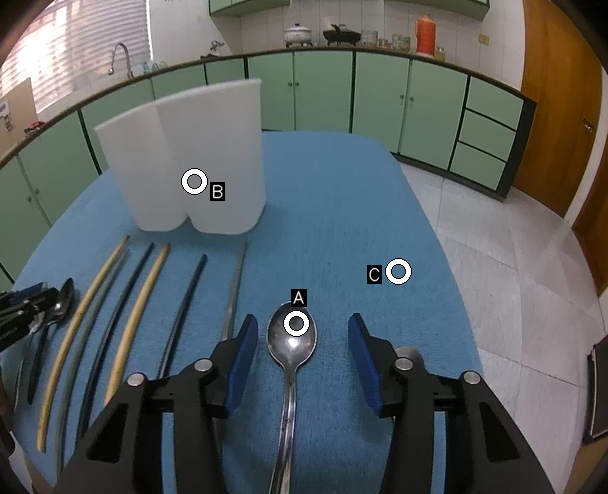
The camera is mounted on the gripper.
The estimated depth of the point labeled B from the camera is 6.3 inches.
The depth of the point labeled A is 5.1 inches.
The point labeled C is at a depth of 6.5 inches.
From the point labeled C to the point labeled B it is 6.6 inches.
